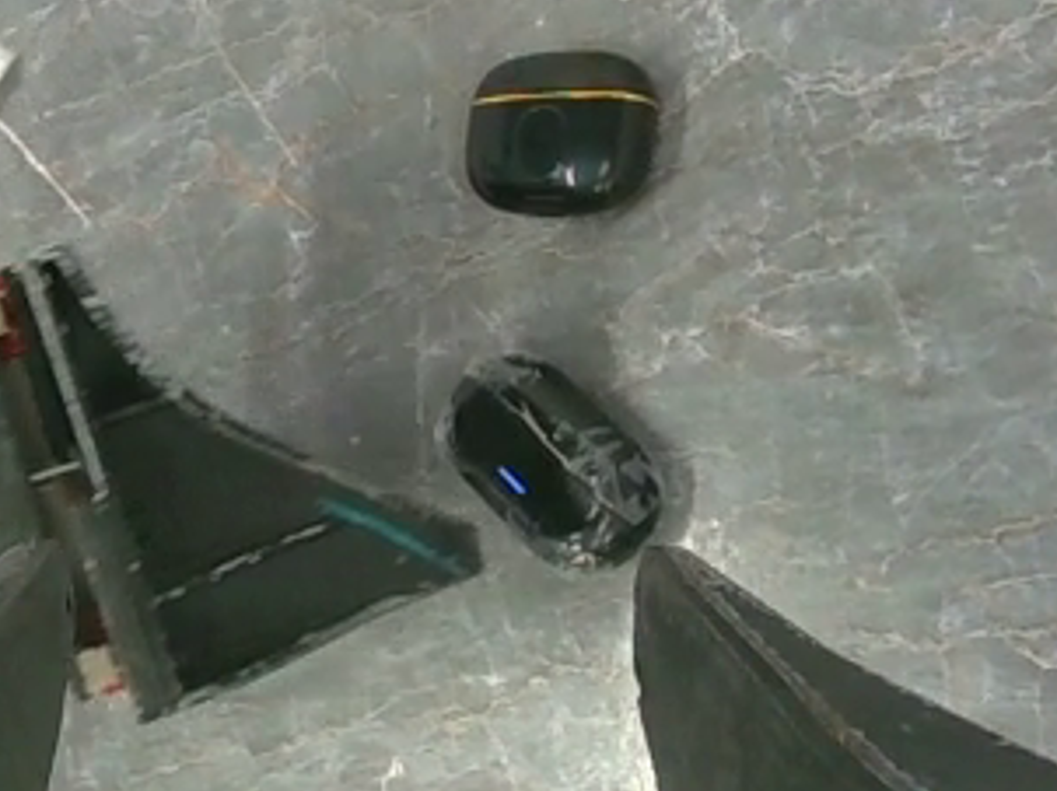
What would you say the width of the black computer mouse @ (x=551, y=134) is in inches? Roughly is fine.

Approx. 2 inches.

